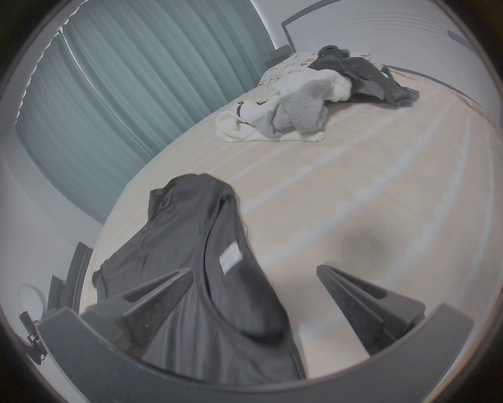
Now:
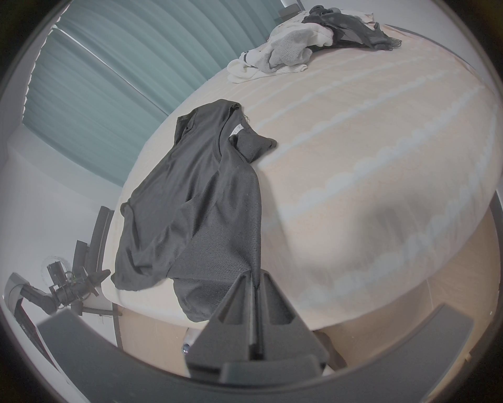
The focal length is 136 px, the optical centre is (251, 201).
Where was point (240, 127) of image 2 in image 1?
[237, 252]
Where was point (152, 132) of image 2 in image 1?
[136, 171]
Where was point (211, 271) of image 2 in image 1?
out of view
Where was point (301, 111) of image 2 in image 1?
[342, 247]
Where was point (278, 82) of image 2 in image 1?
[288, 158]
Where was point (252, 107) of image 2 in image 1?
[253, 204]
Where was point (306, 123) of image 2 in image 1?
hidden
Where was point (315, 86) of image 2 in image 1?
[350, 182]
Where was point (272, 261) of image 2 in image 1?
out of view
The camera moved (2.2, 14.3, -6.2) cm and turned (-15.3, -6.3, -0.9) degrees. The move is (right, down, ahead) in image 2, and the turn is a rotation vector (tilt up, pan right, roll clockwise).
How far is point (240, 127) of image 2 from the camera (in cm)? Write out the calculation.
Same point in image 1: (237, 252)
Lens distortion: too large to triangulate
Depth by eye ≈ 21.7 cm
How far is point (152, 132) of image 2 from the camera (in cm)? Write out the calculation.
Same point in image 1: (136, 171)
Lens distortion: too large to triangulate
Depth by eye ≈ 138.0 cm
